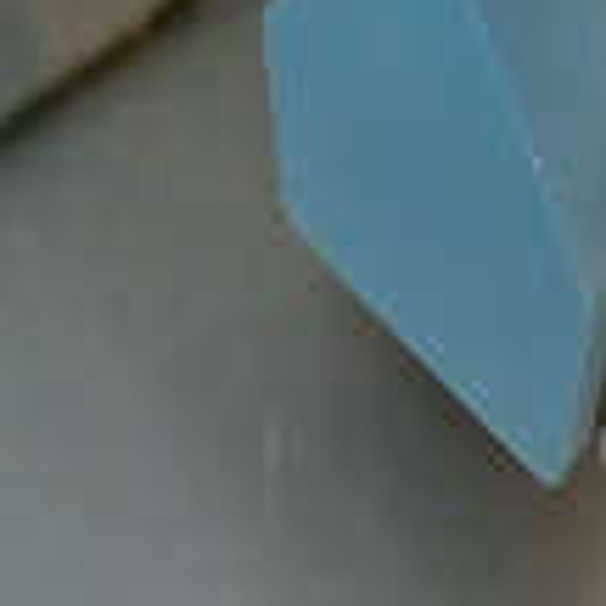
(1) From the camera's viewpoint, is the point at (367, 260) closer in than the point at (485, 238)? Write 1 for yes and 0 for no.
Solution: 0
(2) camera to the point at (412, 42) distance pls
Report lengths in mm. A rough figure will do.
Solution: Around 125 millimeters.
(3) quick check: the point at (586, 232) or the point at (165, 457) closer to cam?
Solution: The point at (586, 232).
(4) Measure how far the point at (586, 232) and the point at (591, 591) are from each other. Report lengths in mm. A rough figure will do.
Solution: Around 63 millimeters.
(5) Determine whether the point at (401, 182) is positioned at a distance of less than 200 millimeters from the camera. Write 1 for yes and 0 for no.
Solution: 1
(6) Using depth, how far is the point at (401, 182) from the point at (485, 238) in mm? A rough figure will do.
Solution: Around 18 millimeters.
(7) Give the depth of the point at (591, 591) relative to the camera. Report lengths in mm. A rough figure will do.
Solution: Around 153 millimeters.
